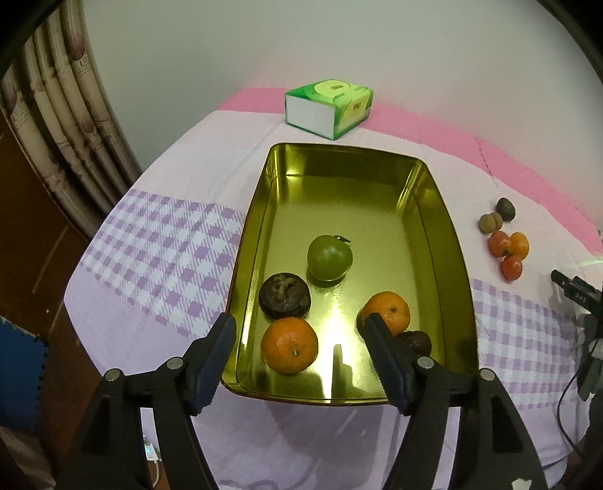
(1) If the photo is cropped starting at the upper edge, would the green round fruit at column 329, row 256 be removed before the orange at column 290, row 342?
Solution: Yes.
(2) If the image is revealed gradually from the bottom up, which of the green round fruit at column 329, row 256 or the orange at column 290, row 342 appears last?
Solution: The green round fruit.
